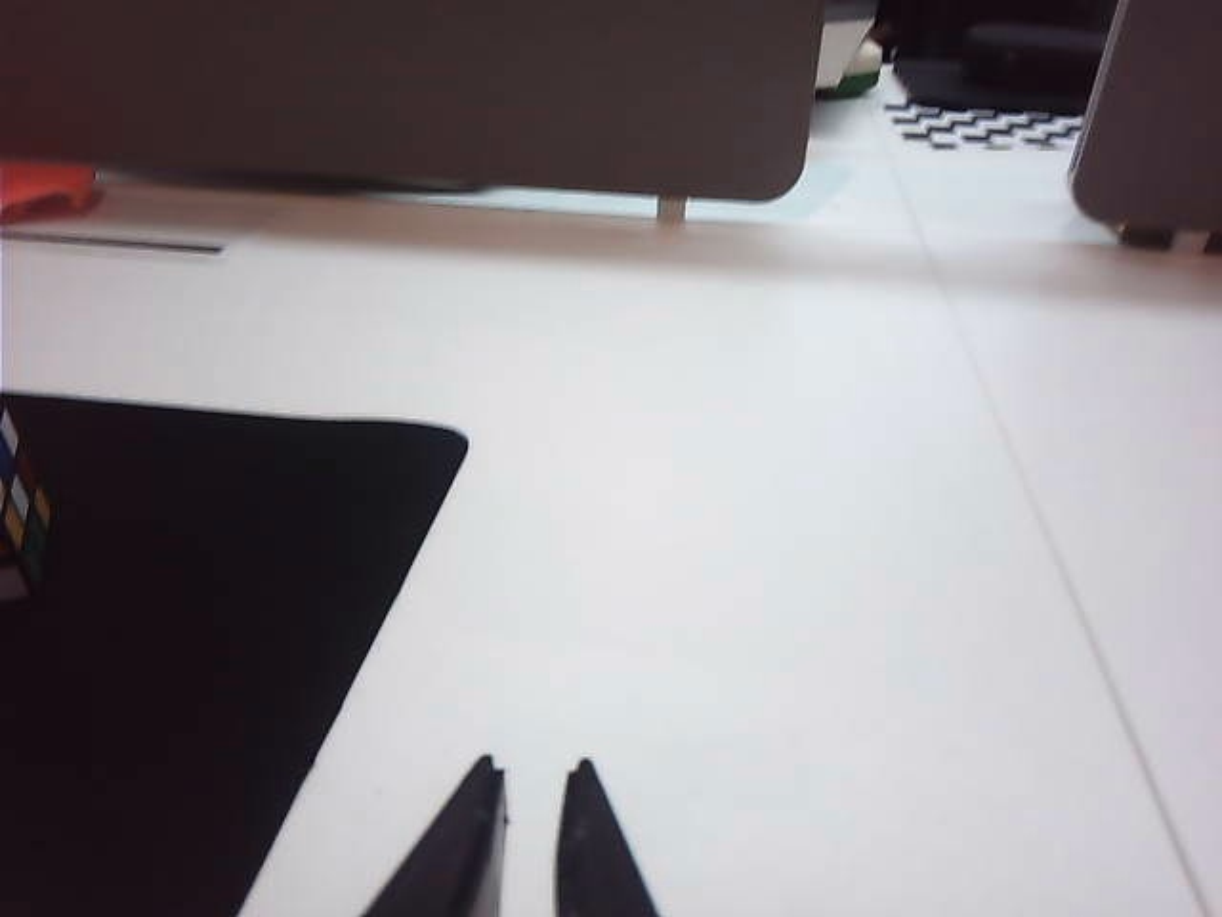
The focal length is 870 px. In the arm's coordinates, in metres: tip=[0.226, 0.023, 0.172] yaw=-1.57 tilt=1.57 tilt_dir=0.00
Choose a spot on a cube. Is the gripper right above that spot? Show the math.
Cube: pixel (23, 497)
Spot straight below the gripper: below the image
Offset right in the image ≈ -0.227 m
Offset up in the image ≈ 0.214 m
Image right, in the arm's axes = (cos(yaw), sin(yaw)) = (cos(-1.57), sin(-1.57)) = (0.001, -1.000)
Image up, in the arm's axes = (-sin(yaw), cos(yaw)) = (1.000, 0.001)
Move = offset right × image right + offset up × image up = -0.227 × (0.001, -1.000) + 0.214 × (1.000, 0.001) = (0.214, 0.227) m
Goal = tip + move = (0.226, 0.023) + (0.214, 0.227) = (0.440, 0.250) m
Length of the move = √(0.214² + 0.227²) = 0.312 m
Lined up (within 0.02 m)? 0.312 ≥ 0.02, so no
